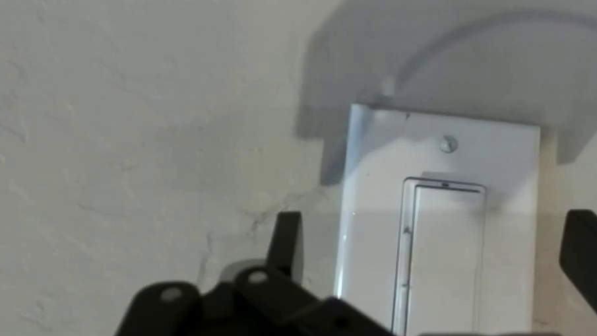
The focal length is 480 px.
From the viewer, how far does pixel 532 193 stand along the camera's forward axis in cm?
18.4

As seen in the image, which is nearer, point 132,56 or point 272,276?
point 272,276

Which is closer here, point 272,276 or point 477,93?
point 272,276

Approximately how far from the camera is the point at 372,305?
178 mm

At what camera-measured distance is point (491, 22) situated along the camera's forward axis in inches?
7.86

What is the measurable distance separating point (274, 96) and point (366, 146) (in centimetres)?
4.2

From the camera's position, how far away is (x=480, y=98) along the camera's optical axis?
0.641ft

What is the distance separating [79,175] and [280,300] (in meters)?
0.12

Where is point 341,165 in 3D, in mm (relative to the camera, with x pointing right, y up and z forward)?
(17, 1, 192)

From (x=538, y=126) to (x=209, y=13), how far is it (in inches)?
5.59

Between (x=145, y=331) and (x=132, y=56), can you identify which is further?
(x=132, y=56)

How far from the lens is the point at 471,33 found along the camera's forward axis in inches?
7.84

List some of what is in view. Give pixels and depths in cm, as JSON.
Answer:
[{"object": "cover plate", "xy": [510, 223], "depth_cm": 18.2}, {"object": "screw", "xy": [447, 144], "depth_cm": 18.6}, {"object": "rocker switch", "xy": [446, 257], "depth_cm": 17.7}]

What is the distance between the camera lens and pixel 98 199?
0.19m

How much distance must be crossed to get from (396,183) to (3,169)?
14.7 centimetres

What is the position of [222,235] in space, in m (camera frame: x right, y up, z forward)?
(-0.029, -0.026, 0.189)

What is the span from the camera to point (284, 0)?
0.660 ft

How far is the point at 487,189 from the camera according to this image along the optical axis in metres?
0.18
